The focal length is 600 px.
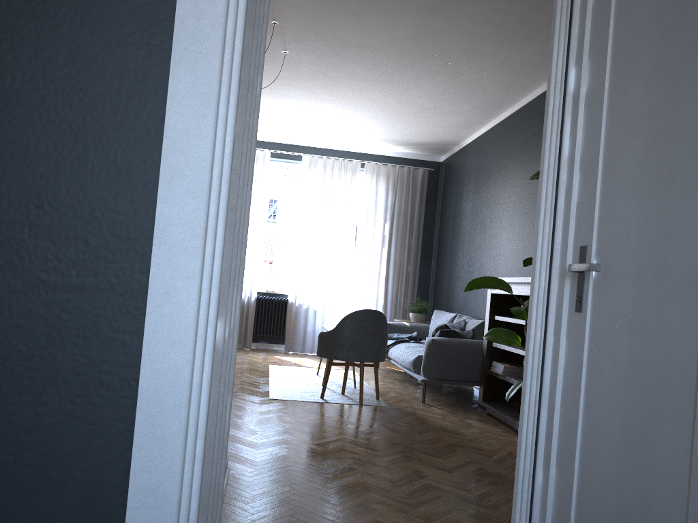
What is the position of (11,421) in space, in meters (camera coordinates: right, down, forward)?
(-0.52, 0.23, 0.93)

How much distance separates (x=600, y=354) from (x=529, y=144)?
4435 millimetres

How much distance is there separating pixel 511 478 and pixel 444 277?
499cm

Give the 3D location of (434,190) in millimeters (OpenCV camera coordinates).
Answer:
(1263, -1195, 8926)

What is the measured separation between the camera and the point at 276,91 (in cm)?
648

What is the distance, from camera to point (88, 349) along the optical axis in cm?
95

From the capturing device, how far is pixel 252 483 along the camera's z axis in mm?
2897

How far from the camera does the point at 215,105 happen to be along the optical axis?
3.12ft

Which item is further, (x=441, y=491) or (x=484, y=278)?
(x=484, y=278)

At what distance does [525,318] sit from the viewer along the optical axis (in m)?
3.15

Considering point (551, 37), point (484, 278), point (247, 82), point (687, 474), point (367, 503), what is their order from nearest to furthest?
point (687, 474) < point (247, 82) < point (551, 37) < point (367, 503) < point (484, 278)

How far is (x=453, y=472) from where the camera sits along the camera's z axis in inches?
132

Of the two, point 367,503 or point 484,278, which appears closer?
point 367,503

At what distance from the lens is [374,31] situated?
475 cm

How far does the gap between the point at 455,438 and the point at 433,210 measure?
5177mm

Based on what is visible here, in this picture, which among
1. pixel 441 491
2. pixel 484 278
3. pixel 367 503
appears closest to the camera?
pixel 367 503

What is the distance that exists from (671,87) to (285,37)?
4.00 meters

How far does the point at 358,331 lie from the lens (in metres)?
5.07

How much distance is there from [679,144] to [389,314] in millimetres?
7207

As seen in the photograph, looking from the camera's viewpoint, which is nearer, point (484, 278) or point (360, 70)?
point (484, 278)

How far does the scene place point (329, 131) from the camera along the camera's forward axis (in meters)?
7.93

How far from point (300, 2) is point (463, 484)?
11.2ft

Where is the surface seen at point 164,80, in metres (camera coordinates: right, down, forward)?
(-0.30, -0.31, 0.97)
